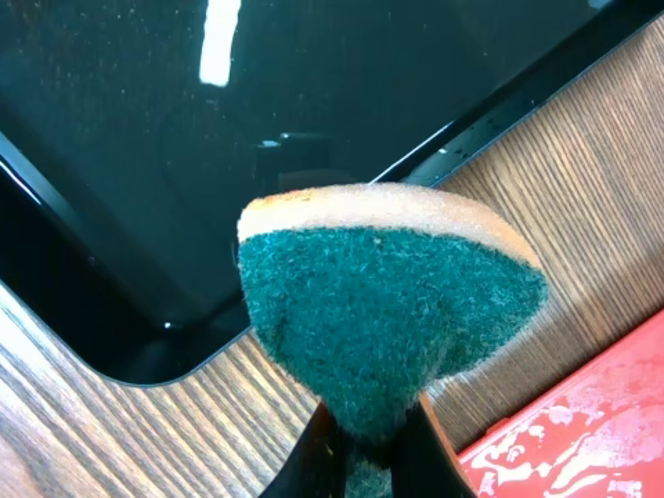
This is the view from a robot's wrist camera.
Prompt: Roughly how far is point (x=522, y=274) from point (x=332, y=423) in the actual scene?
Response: I get 4.0 centimeters.

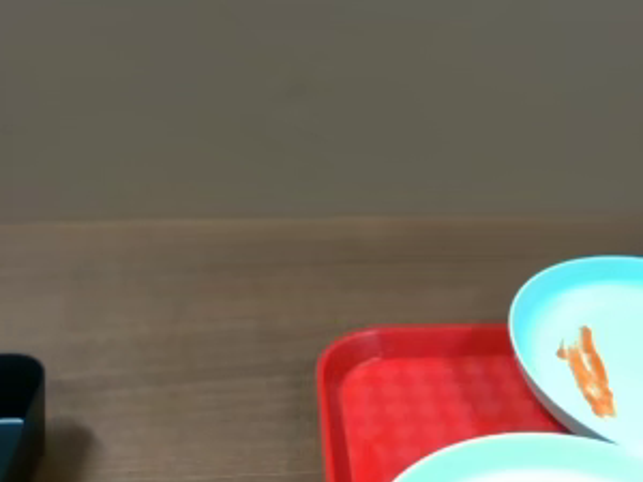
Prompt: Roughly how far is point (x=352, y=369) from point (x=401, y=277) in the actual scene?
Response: I get 12.9 centimeters.

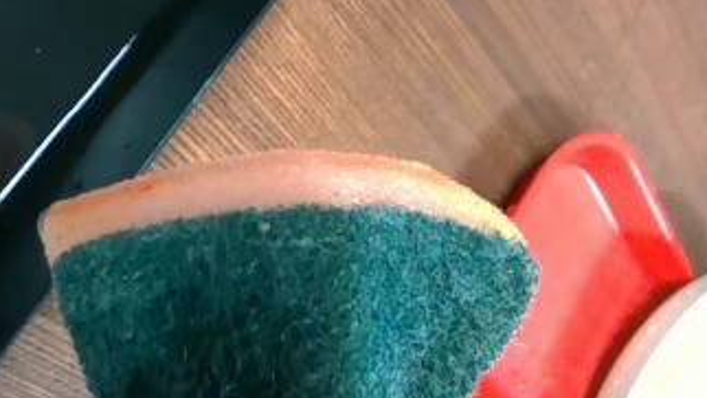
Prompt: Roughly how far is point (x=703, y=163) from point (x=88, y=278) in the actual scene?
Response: I get 37.6 centimeters.

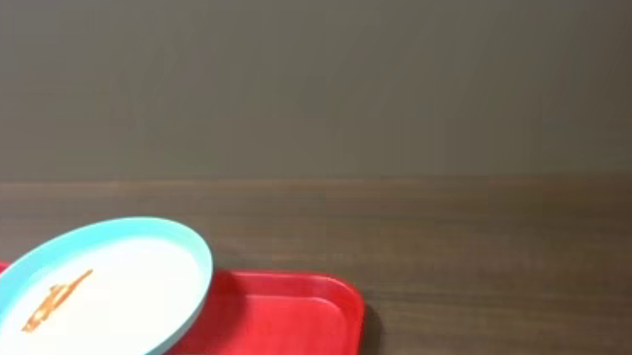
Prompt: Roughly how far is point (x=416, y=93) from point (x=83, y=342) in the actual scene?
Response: I get 38.7 centimeters.

